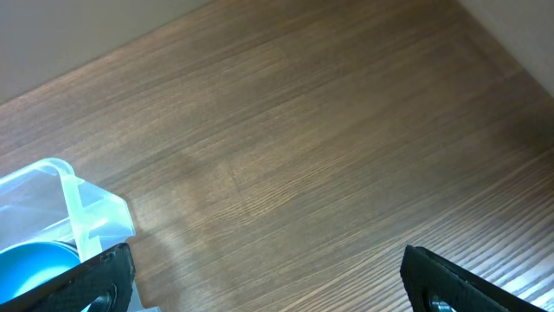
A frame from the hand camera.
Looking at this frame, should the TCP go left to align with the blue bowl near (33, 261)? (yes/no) yes
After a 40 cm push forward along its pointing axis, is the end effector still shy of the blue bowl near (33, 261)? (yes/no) no
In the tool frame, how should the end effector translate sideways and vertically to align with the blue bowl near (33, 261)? left: 30.4 cm and down: 19.5 cm
